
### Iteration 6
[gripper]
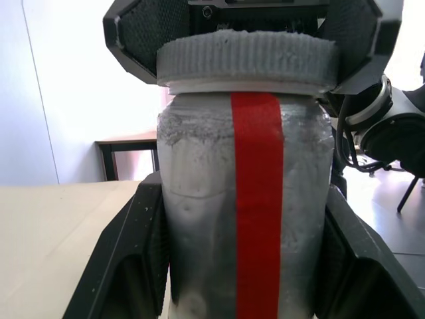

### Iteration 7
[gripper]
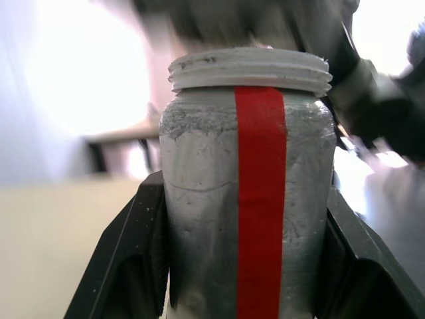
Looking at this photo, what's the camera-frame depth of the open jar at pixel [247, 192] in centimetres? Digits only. 5.8
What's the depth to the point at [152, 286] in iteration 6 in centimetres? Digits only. 6.3
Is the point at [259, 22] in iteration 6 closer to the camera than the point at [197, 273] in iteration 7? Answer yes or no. no
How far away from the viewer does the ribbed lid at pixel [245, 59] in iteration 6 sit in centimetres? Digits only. 5.6
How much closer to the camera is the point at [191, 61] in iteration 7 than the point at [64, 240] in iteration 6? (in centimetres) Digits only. 34.6
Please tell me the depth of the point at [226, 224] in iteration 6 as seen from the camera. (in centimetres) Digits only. 6.0
